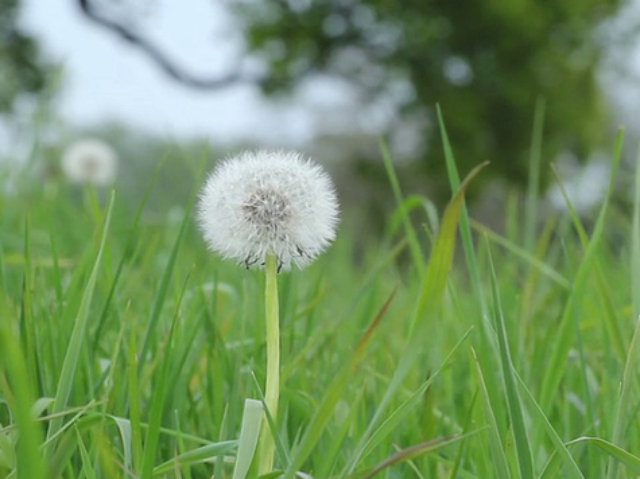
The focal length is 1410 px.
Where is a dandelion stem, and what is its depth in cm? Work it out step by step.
Position in the image: (271, 361)
Opposite edges: (268, 471), (271, 253)
Apparent span = √((271 - 268)² + (471 - 253)²) = 218 px
Real span ≈ 6.6 cm
Depth = focal length · real span / apparent span = 1410 · 6.6 / 218 = 42.7 cm
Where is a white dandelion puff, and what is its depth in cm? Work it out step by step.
Position in the image: (268, 209)
Opposite edges: (200, 205), (337, 213)
Apparent span = √((337 - 200)² + (213 - 205)²) = 137 px
Real span ≈ 4.5 cm
Depth = focal length · real span / apparent span = 1410 · 4.5 / 137 = 46.3 cm
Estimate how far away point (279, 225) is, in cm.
45.7
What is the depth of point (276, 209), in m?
0.46
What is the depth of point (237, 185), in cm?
47.2
